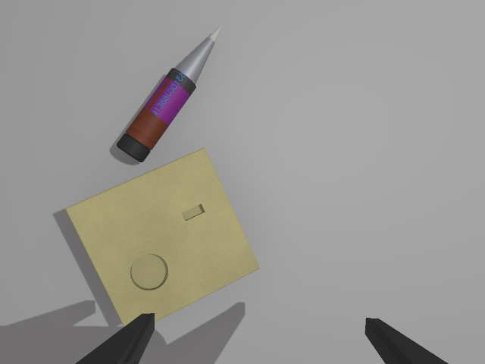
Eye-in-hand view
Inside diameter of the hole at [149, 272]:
2 centimeters
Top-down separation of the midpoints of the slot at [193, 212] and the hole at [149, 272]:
4 centimeters
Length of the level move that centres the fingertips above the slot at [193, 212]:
5 centimeters
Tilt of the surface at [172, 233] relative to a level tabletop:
0 deg
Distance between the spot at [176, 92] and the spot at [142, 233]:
8 centimeters
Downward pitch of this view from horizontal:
81 deg
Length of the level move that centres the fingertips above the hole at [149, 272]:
5 centimeters
